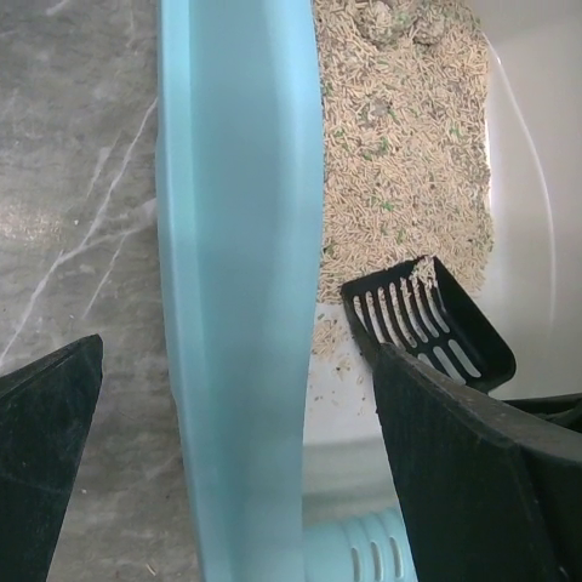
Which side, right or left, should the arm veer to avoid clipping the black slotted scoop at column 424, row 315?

Left.

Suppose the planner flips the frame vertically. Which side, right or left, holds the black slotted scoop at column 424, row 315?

Right.

